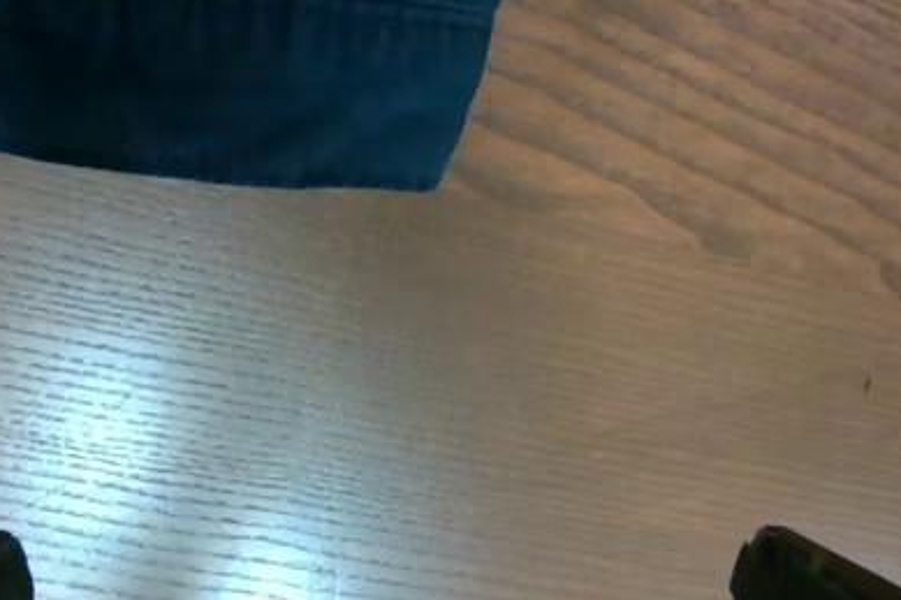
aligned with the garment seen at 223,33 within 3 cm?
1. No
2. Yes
1
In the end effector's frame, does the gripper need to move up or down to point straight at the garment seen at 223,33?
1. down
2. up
2
